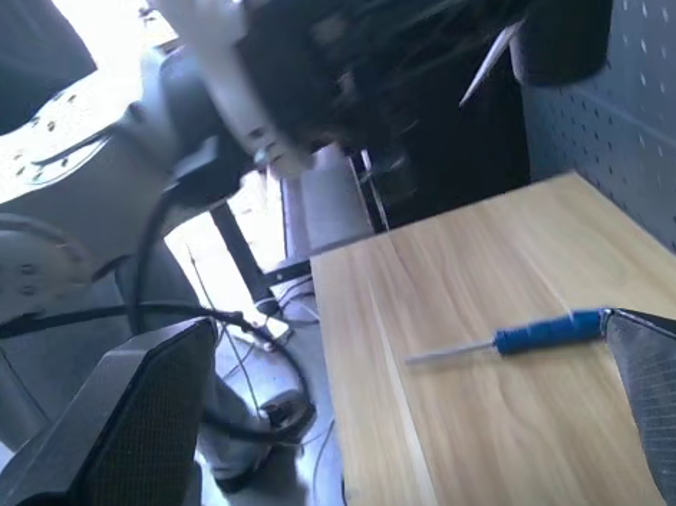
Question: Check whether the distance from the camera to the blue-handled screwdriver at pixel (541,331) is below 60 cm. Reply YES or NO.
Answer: YES.

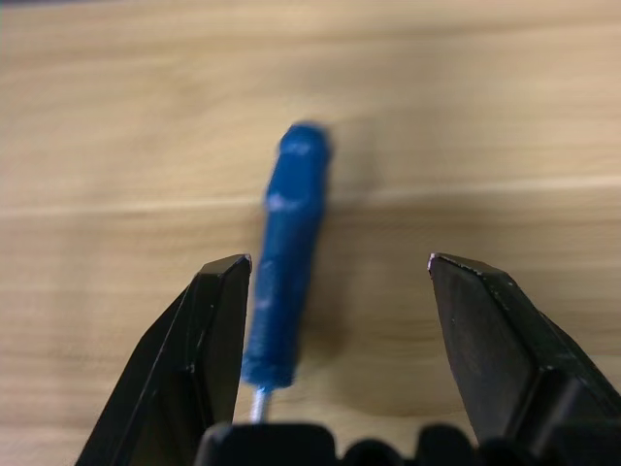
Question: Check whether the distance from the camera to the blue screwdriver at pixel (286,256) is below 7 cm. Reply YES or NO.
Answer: NO.

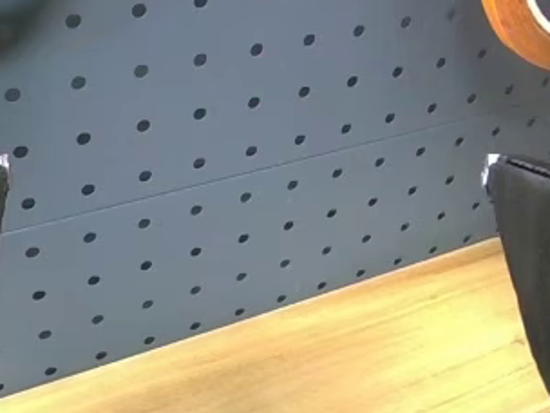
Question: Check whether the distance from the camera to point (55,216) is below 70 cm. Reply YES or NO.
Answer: YES.

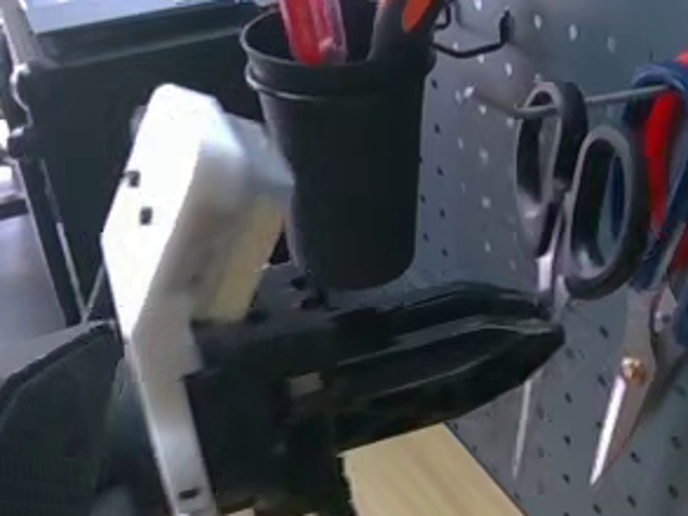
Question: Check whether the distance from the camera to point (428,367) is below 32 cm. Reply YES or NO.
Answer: YES.

